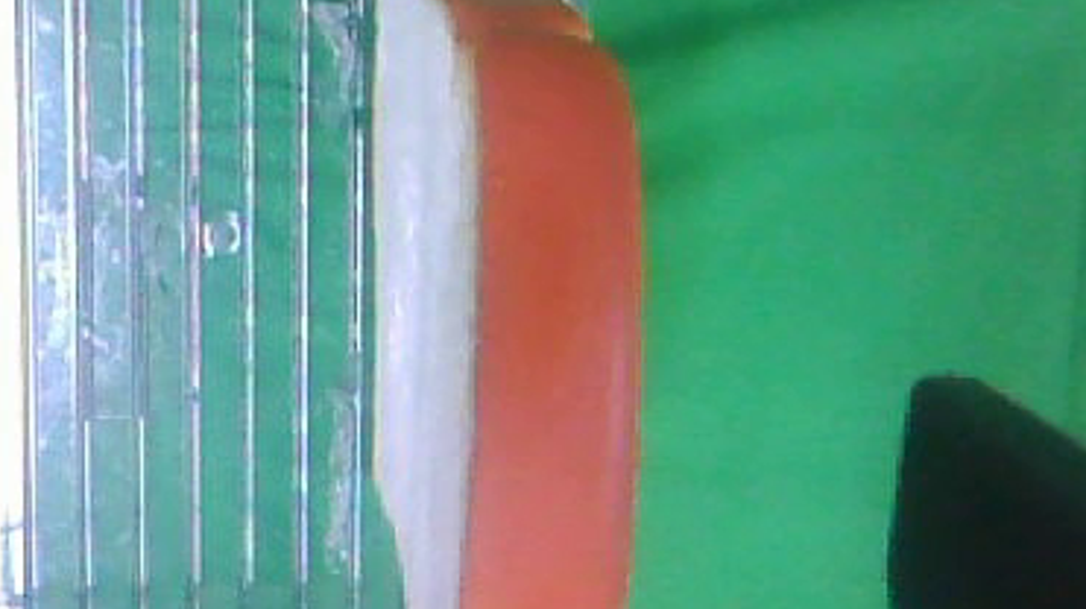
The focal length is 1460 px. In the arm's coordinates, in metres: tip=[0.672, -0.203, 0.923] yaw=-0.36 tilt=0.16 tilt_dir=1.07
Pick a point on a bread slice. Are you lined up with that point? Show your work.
Bread slice: pixel (507, 159)
Going straight down, the gripper lands at: (377, 123)
Error right in the picture ≈ 0.012 m
Error up in the picture ≈ 0.019 m (measured parallel to the ground, though from here the point appears below the landing spot)
Picture right, in the arm's axes = (cos(yaw), sin(yaw)) = (cos(-0.36), sin(-0.36)) = (0.936, -0.352)
Picture up, in the arm's axes = (-sin(yaw), cos(yaw)) = (0.352, 0.936)
Move = error right * picture right + error up * picture up = 0.012 * (0.936, -0.352) + 0.019 * (0.352, 0.936) = (0.018, 0.014) m
Goal = tip + move = (0.672, -0.203) + (0.018, 0.014) = (0.690, -0.189) m
Distance to move = sqrt(0.018^2 + 0.014^2) = 0.023 m
Lined up (within 0.02 m)? 0.023 >= 0.02, so no
